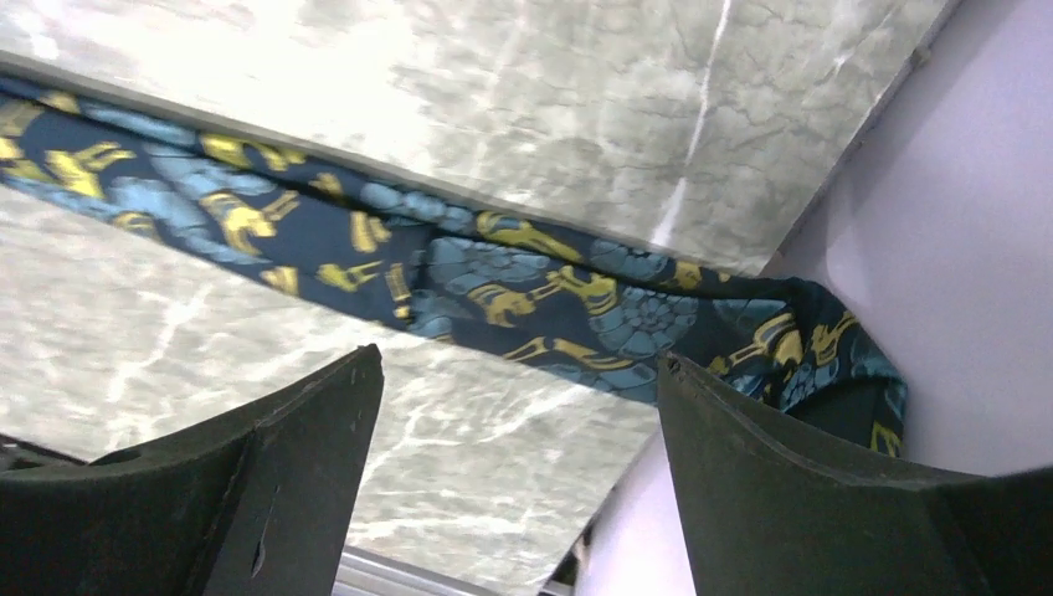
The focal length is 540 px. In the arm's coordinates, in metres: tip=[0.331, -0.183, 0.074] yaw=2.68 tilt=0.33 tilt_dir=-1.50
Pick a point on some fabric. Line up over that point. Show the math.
Fabric: pixel (520, 288)
Going straight down, the gripper lands at: (546, 264)
Gap right in the image ≈ -0.009 m
Gap up in the image ≈ -0.011 m
Image right, in the arm's axes = (cos(yaw), sin(yaw)) = (cos(2.68), sin(2.68)) = (-0.895, 0.445)
Image up, in the arm's axes = (-sin(yaw), cos(yaw)) = (-0.445, -0.895)
Move = gap right · image right + gap up · image up = -0.009 · (-0.895, 0.445) + (-0.011) · (-0.445, -0.895) = (0.013, 0.006) m
New position = tip + move = (0.331, -0.183) + (0.013, 0.006) = (0.344, -0.177) m
Distance to move = √(0.013² + 0.006²) = 0.014 m
Lined up before the move (within 0.02 m)? 0.014 < 0.02, so yes
